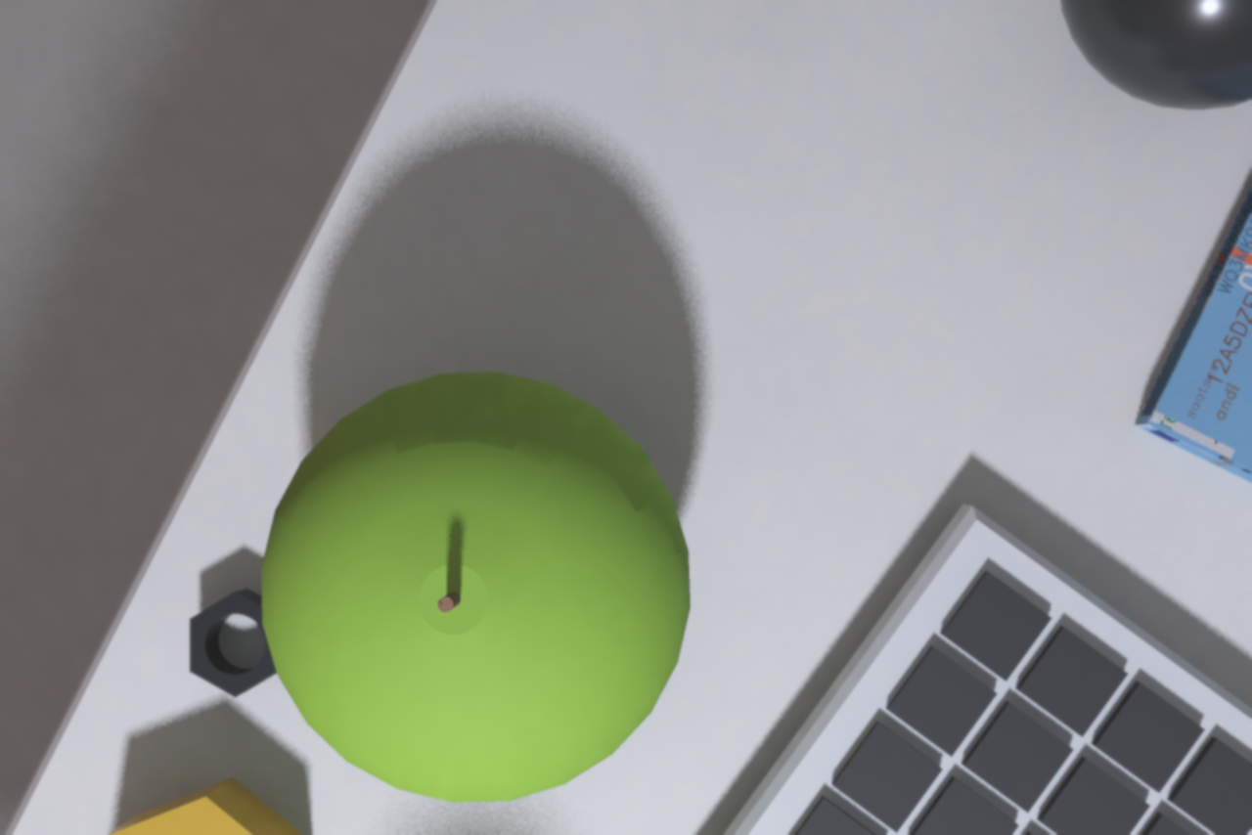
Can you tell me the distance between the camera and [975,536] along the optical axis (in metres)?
0.312

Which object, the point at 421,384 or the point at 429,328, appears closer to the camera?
the point at 421,384

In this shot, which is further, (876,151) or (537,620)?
(876,151)

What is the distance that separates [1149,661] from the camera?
31.0 cm

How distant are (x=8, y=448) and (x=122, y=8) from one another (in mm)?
333

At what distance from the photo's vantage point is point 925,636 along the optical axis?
0.311 meters

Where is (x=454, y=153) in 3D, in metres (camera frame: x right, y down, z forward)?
(-0.038, -0.058, 0.331)

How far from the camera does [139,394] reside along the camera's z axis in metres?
1.098

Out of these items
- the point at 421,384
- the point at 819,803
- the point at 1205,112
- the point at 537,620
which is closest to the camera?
the point at 537,620

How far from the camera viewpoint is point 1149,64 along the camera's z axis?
0.291 m

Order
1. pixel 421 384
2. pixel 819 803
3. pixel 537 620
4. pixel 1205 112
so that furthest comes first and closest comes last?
pixel 1205 112 > pixel 819 803 > pixel 421 384 > pixel 537 620

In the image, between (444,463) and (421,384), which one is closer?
(444,463)

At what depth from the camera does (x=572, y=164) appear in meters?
0.330

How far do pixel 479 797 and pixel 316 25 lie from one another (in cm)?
93.0

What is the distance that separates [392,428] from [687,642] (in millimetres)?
93

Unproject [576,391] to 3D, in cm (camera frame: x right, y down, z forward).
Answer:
(-1.1, -0.6, 32.8)

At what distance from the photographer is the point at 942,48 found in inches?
12.99

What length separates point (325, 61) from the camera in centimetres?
110.6

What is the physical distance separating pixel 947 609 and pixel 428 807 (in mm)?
118

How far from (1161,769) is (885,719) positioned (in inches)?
2.21

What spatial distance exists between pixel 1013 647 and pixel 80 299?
3.069 ft

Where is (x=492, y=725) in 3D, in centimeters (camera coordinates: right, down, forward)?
(-2.3, 5.2, 25.6)

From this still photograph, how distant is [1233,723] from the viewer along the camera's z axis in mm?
309
